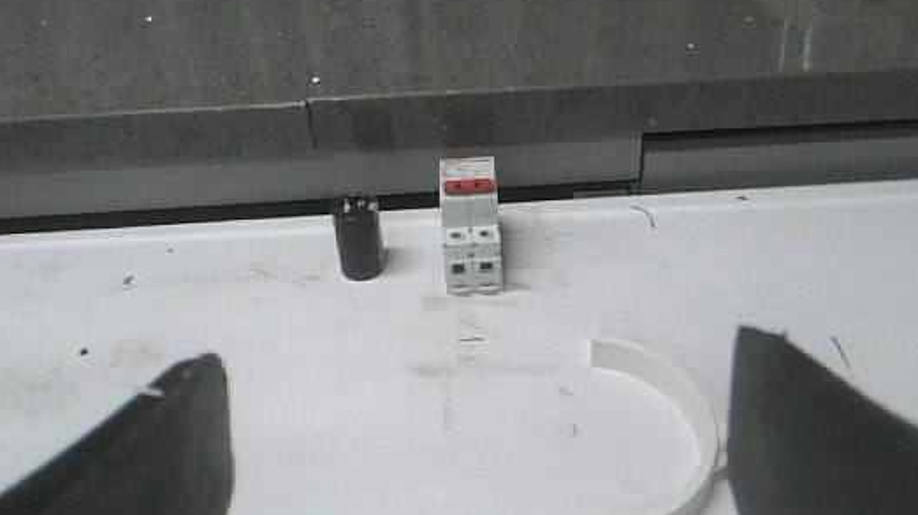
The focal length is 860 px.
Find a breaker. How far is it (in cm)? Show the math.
Pixel: (468, 188)
Endpoints: (466, 159), (474, 292)
Size in pixels = sqrt((474 - 466)**2 + (292 - 159)**2) = 133 px
Physical size ~ 8.3 cm
Distance = focal length * physical size / size in pixels = 860 * 8.3 / 133 = 53.7 cm
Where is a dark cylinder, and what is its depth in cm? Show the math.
Pixel: (356, 215)
Endpoints: (353, 196), (363, 280)
Size in pixels = sqrt((363 - 353)**2 + (280 - 196)**2) = 85 px
Physical size ~ 5.7 cm
Distance = focal length * physical size / size in pixels = 860 * 5.7 / 85 = 57.7 cm
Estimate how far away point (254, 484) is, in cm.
43.8
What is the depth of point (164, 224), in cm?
62.9
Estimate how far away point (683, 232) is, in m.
0.584
